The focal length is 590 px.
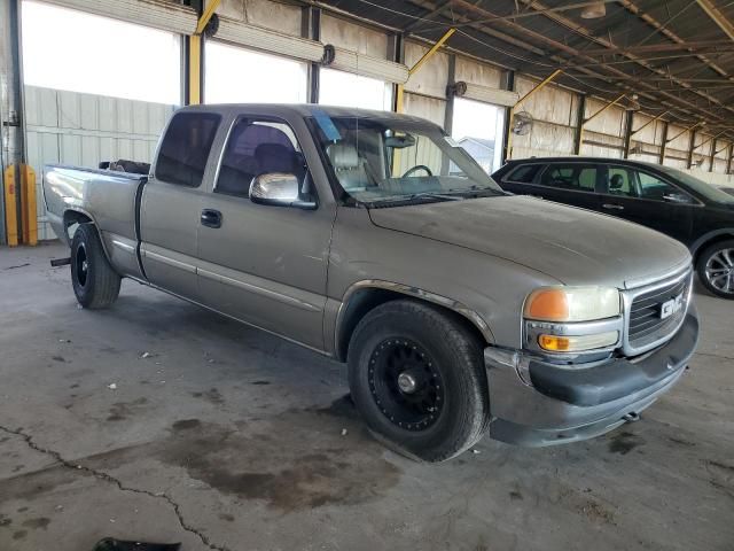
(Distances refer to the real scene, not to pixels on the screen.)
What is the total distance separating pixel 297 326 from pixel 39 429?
1.43 meters

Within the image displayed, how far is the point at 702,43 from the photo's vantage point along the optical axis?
13.6m

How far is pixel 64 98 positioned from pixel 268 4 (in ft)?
14.1

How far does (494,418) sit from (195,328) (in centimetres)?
297

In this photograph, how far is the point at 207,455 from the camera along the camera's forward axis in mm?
2879

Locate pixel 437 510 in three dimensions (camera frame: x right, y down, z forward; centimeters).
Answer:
(30, 101, 251)

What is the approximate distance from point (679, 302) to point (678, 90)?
21755 millimetres

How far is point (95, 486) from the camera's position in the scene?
2564mm

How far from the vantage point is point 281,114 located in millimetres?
3523

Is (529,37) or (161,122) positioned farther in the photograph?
(529,37)

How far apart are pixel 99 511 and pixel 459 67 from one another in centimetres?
1520

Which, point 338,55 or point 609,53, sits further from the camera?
point 609,53

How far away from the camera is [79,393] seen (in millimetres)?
3510

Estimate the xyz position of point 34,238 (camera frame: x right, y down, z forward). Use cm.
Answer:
(-484, -54, 855)

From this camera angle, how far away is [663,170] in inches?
304

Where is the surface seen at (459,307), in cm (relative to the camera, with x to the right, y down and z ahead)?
(41, 14, 258)

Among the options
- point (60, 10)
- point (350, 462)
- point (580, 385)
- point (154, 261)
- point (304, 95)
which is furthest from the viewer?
point (304, 95)

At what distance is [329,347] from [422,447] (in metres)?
0.75

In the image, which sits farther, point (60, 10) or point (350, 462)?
point (60, 10)

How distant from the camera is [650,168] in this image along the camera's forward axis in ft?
25.4

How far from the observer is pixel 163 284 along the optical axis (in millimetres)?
4316

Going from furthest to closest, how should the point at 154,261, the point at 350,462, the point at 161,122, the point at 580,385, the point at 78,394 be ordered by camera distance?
the point at 161,122
the point at 154,261
the point at 78,394
the point at 350,462
the point at 580,385

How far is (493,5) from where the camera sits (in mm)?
12492
